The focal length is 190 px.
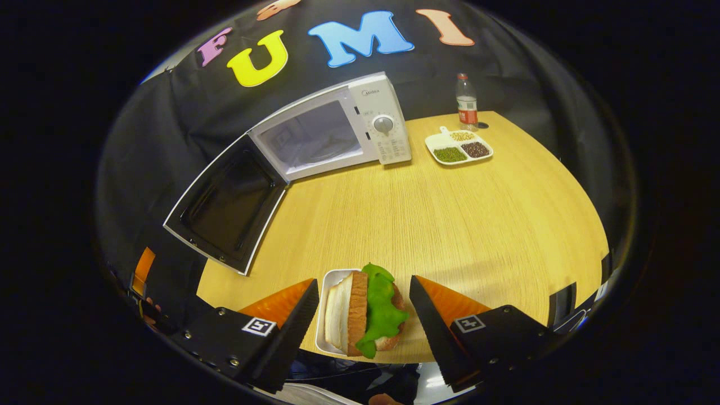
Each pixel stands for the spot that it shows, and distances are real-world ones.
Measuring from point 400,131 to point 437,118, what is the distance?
358mm

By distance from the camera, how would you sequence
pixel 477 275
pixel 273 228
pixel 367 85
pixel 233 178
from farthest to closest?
pixel 273 228, pixel 233 178, pixel 367 85, pixel 477 275

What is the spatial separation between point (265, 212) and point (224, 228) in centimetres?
14.1

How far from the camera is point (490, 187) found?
292 mm

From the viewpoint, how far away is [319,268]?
1.002 feet

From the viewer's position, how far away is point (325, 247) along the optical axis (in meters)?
0.336

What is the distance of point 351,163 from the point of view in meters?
0.480

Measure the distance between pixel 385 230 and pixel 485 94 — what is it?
0.737 m

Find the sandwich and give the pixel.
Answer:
(368, 315)

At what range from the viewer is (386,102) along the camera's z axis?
0.979 feet

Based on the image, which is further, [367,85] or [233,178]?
[233,178]

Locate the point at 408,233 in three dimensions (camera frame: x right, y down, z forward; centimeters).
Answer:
(7.9, 5.3, 29.7)

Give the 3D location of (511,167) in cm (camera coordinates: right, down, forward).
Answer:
(34.0, -10.1, 29.9)

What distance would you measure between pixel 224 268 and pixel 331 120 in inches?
24.65

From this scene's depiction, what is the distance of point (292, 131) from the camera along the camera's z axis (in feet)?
1.834

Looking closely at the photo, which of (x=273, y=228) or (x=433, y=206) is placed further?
(x=273, y=228)

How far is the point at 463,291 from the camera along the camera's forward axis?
7.69 inches

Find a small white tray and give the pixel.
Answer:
(323,328)

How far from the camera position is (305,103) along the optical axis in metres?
0.334
